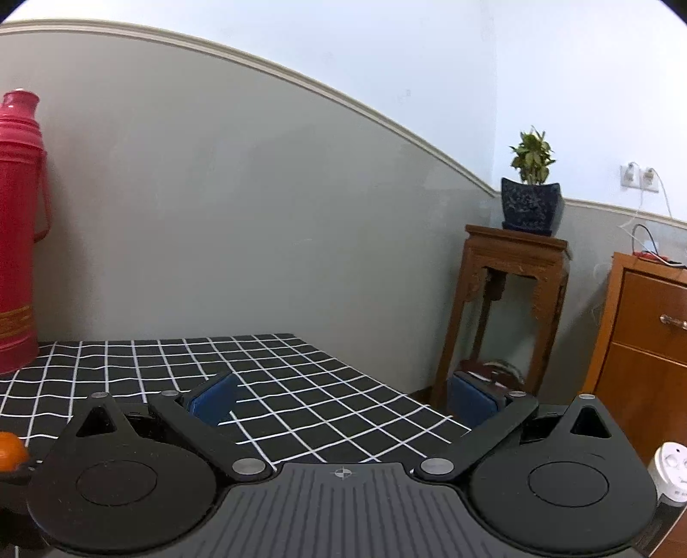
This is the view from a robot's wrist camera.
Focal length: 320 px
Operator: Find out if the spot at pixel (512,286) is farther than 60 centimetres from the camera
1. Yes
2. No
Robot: 1. Yes
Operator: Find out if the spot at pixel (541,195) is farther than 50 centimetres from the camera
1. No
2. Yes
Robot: 2. Yes
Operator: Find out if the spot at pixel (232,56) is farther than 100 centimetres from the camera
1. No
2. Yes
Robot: 1. No
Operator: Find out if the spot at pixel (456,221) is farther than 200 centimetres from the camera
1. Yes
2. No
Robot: 2. No
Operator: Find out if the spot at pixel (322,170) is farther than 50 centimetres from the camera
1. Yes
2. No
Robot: 1. Yes
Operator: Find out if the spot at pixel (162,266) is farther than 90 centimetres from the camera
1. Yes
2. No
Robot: 2. No
